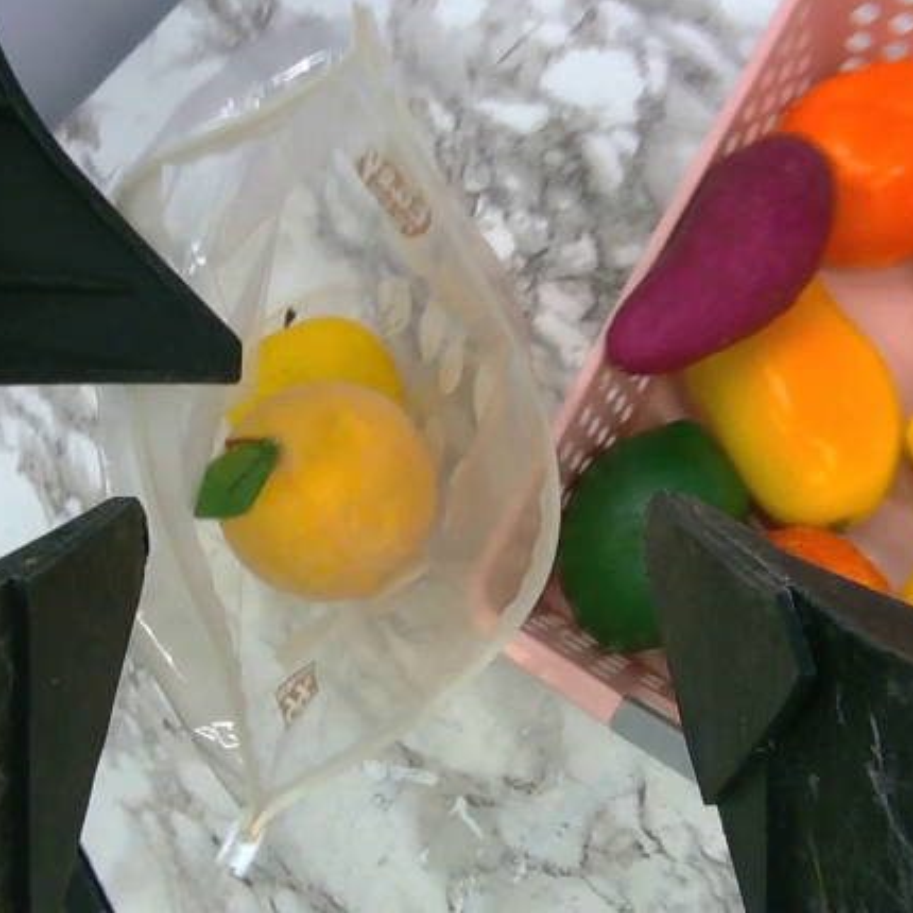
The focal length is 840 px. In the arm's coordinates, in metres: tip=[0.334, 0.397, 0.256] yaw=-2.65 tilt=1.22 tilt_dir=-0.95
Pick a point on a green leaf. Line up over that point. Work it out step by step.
Green leaf: at (240, 478)
Spot straight below the gripper: (572, 596)
Offset right in the image: about -0.086 m
Offset up in the image: about 0.031 m
Image right, in the arm's axes = (cos(yaw), sin(yaw)) = (cos(-2.65), sin(-2.65)) = (-0.882, -0.472)
Image up, in the arm's axes = (-sin(yaw), cos(yaw)) = (0.472, -0.882)
Move = offset right * image right + offset up * image up = -0.086 * (-0.882, -0.472) + 0.031 * (0.472, -0.882) = (0.090, 0.013) m
New position = tip + move = (0.334, 0.397) + (0.090, 0.013) = (0.424, 0.410) m
Length of the move = sqrt(0.090^2 + 0.013^2) = 0.091 m
Already lined up (within 0.02 m)? 0.091 >= 0.02, so no
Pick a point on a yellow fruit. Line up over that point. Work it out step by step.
Yellow fruit: at (319, 353)
Spot straight below the gripper: (572, 596)
Offset right in the image: about -0.096 m
Offset up in the image: about 0.101 m
Image right, in the arm's axes = (cos(yaw), sin(yaw)) = (cos(-2.65), sin(-2.65)) = (-0.882, -0.472)
Image up, in the arm's axes = (-sin(yaw), cos(yaw)) = (0.472, -0.882)
Move = offset right * image right + offset up * image up = -0.096 * (-0.882, -0.472) + 0.101 * (0.472, -0.882) = (0.132, -0.044) m
New position = tip + move = (0.334, 0.397) + (0.132, -0.044) = (0.466, 0.353) m
Length of the move = sqrt(0.132^2 + (-0.044)^2) = 0.139 m
Already lined up (within 0.02 m)? 0.139 >= 0.02, so no
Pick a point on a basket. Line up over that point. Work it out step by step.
Basket: at (829, 26)
Spot straight below the gripper: (572, 596)
Offset right in the image: about 0.121 m
Offset up in the image: about 0.221 m
Image right, in the arm's axes = (cos(yaw), sin(yaw)) = (cos(-2.65), sin(-2.65)) = (-0.882, -0.472)
Image up, in the arm's axes = (-sin(yaw), cos(yaw)) = (0.472, -0.882)
Move = offset right * image right + offset up * image up = 0.121 * (-0.882, -0.472) + 0.221 * (0.472, -0.882) = (-0.002, -0.252) m
New position = tip + move = (0.334, 0.397) + (-0.002, -0.252) = (0.332, 0.145) m
Length of the move = sqrt((-0.002)^2 + (-0.252)^2) = 0.252 m
Already lined up (within 0.02 m)? 0.252 >= 0.02, so no
